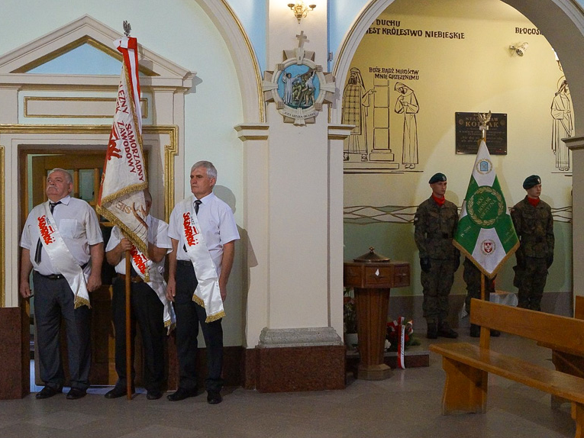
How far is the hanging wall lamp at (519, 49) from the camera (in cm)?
904.7
